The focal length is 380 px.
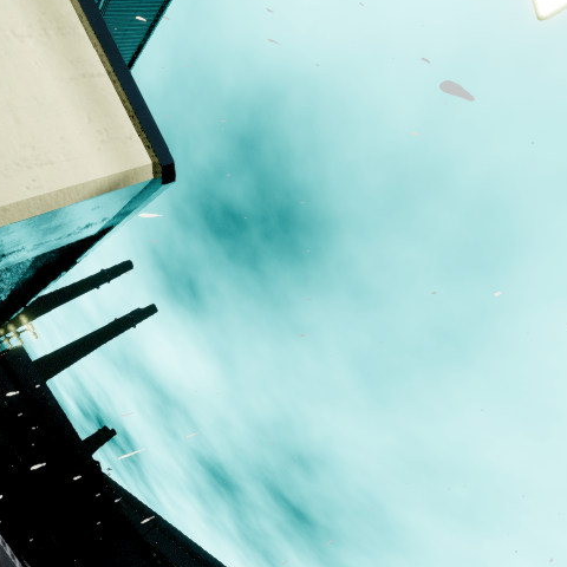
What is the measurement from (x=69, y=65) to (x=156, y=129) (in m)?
0.38

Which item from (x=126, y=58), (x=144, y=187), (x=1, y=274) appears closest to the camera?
(x=144, y=187)

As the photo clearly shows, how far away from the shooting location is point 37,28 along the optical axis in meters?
1.35

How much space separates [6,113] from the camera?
1236 mm

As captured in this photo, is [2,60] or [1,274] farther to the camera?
[1,274]

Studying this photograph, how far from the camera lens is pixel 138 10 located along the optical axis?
45.0 feet

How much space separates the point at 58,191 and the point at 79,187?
80 millimetres

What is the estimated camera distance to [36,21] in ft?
4.44

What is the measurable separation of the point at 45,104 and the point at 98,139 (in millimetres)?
202

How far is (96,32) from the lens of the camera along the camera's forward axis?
1.45 m

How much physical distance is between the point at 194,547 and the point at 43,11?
40184 mm

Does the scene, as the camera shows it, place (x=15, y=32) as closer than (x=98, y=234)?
Yes

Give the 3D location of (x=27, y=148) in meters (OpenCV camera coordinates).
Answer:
(-0.89, -0.47, 1.26)

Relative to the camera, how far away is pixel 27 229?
141 centimetres

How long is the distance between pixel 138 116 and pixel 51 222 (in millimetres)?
564

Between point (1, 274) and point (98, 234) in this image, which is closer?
point (98, 234)

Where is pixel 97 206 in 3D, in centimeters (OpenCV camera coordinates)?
(-82, -34, 161)

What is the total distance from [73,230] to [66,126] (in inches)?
25.9

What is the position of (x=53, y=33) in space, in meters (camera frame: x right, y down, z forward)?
(-0.87, -0.94, 1.39)

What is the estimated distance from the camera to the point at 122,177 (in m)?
1.50

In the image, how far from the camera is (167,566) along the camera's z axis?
32024 mm

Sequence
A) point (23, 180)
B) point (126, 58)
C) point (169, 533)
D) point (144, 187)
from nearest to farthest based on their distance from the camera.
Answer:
point (23, 180) → point (144, 187) → point (126, 58) → point (169, 533)

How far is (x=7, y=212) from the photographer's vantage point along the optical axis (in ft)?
3.95
